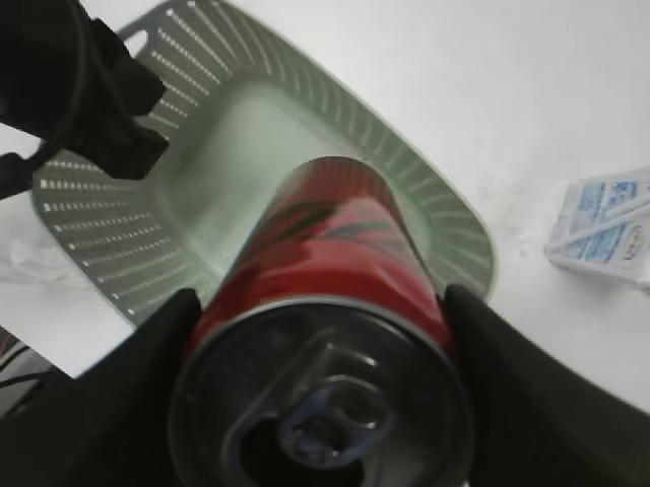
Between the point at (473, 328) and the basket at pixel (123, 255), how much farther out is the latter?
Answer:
by 21.8 cm
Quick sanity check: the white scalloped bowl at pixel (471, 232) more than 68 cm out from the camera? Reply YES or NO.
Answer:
No white scalloped bowl in view, so I can't say.
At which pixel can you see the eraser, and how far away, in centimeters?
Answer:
I don't see the eraser anywhere in the frame.
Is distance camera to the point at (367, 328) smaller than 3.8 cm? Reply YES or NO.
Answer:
NO
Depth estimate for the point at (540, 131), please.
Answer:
Looks like 36.5 cm.
